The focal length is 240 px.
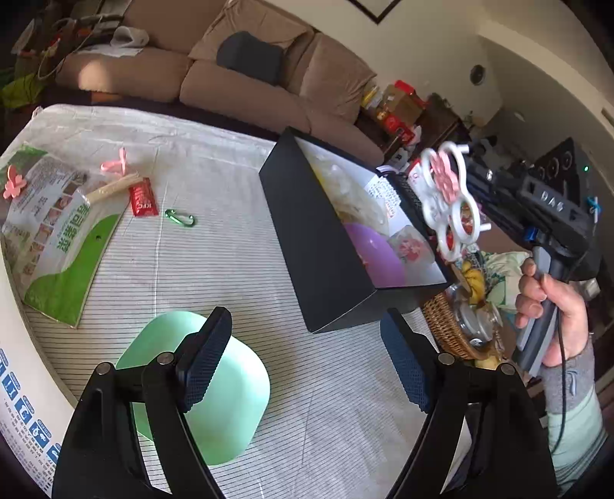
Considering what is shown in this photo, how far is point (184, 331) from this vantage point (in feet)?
0.65

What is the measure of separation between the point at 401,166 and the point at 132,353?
2.30 meters

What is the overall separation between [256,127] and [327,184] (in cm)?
70.9

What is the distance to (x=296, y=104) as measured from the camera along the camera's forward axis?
1.05 metres

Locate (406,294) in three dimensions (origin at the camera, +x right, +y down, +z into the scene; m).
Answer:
(0.129, 0.058, 0.281)

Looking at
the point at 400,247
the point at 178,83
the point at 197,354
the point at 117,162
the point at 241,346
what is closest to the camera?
the point at 197,354

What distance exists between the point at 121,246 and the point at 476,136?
12.627ft

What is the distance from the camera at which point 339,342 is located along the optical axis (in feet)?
1.01

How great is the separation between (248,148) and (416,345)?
50.3cm

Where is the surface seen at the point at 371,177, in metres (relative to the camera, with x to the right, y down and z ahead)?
(0.165, -0.178, 0.563)

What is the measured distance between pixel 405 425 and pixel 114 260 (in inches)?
17.57

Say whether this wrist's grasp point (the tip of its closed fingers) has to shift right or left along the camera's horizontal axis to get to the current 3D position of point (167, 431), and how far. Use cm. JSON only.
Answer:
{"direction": "left", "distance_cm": 3.7}

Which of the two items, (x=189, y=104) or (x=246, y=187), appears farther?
(x=189, y=104)

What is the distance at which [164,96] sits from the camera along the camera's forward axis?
64.4 cm

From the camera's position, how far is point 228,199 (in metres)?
0.36

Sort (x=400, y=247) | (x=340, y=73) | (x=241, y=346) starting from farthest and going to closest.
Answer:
(x=340, y=73) > (x=400, y=247) > (x=241, y=346)

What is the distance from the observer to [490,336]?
0.42 metres

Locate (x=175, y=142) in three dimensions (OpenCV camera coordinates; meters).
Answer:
(-0.240, -0.195, 0.360)

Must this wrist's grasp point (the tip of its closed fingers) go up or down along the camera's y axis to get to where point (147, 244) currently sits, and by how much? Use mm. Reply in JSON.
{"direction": "up", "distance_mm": 40}

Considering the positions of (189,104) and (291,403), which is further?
(189,104)

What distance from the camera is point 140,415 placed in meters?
0.12

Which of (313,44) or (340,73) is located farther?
(340,73)

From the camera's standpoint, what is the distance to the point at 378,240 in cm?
35.8

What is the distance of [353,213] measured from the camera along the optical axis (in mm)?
452

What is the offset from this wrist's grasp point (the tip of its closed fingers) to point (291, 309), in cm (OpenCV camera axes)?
(-1.7, 4.3, 17.2)

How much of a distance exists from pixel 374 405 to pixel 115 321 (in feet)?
1.08

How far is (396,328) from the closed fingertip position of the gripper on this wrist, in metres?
0.05
